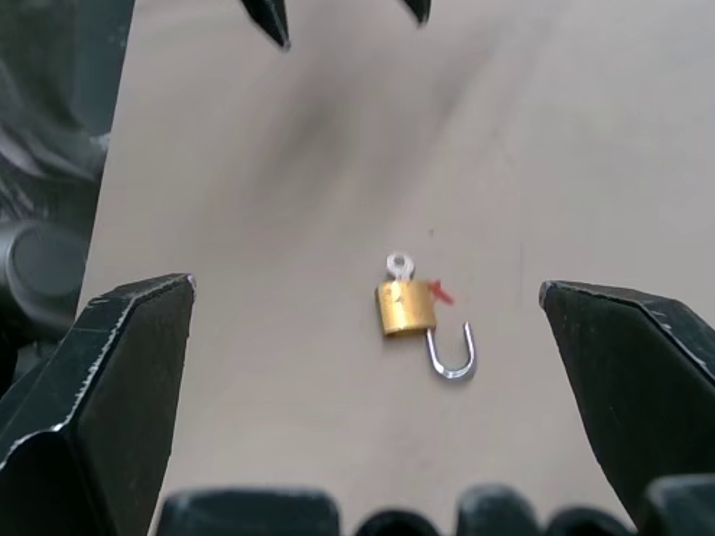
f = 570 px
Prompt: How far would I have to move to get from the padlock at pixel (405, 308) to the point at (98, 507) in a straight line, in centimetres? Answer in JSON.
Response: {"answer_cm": 19.3}

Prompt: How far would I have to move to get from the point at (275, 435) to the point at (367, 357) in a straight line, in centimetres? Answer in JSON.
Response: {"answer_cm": 5.0}

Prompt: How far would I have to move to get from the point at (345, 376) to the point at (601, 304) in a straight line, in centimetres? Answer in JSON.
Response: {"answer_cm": 16.2}

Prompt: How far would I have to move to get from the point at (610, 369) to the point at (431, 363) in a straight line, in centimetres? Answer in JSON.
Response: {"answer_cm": 15.9}

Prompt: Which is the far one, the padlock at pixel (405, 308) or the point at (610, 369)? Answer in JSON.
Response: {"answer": "padlock at pixel (405, 308)"}

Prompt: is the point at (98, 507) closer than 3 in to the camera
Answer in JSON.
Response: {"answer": true}

